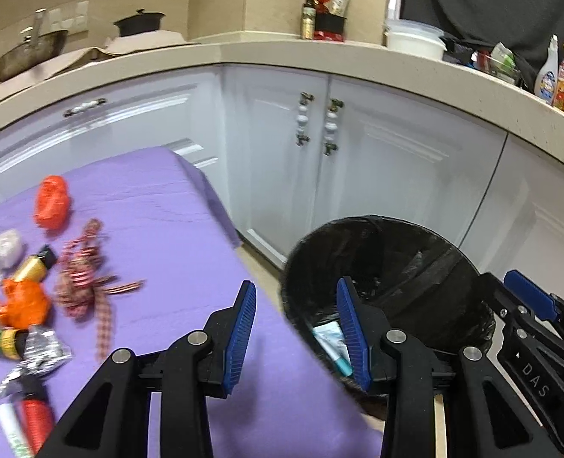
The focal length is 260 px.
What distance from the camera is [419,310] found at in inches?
13.54

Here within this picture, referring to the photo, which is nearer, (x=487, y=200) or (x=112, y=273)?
(x=112, y=273)

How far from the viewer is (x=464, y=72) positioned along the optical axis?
0.794 ft

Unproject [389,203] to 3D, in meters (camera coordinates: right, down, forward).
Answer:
(0.207, -0.048, 0.473)

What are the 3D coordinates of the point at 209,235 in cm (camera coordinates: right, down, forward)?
(-6.5, 0.6, 23.2)

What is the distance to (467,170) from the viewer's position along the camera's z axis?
0.33 m

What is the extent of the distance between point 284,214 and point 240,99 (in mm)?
361

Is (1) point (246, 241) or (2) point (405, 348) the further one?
(1) point (246, 241)

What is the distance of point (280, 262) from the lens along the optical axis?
87.0 cm

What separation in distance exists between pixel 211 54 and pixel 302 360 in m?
0.77

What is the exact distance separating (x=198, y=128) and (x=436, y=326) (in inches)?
31.06

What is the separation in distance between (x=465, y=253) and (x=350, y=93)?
36.2 cm

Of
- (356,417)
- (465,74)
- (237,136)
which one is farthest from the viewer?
(237,136)

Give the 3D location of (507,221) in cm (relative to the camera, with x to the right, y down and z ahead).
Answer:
(35.4, -0.9, 30.2)

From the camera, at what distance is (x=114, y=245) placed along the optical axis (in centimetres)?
20.9

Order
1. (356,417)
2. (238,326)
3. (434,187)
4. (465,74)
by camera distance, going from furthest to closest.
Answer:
(434,187), (465,74), (356,417), (238,326)

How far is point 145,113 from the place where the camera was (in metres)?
0.59

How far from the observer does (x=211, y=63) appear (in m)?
0.64

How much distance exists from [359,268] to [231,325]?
362 mm

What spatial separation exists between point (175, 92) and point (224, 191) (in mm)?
417

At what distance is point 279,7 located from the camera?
70.2 cm

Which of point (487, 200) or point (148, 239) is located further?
point (487, 200)

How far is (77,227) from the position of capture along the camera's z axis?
0.735 feet
